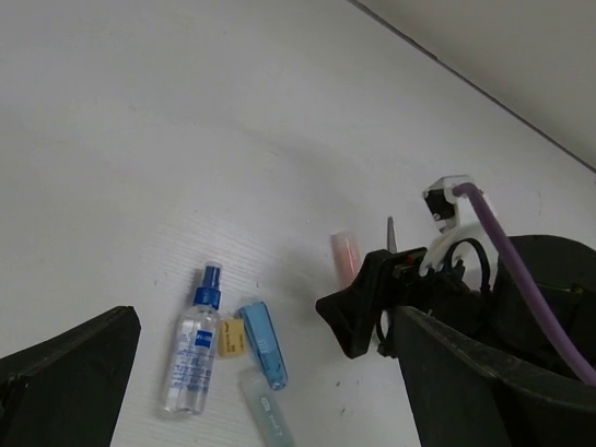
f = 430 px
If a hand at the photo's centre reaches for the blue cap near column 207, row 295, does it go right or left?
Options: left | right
left
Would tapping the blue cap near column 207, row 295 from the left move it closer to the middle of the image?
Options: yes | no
yes
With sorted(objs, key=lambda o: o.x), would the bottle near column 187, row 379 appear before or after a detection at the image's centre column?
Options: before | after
before
